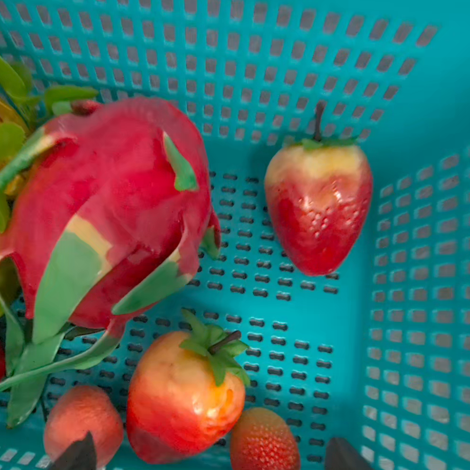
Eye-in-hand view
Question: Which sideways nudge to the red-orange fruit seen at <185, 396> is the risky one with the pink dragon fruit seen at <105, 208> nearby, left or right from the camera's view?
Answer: left

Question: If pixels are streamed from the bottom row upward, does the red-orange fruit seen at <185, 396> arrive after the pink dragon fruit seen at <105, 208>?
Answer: no

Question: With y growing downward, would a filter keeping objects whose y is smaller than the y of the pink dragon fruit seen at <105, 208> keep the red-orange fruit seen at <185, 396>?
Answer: no

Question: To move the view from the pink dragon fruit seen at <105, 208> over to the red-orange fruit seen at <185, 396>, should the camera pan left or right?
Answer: right

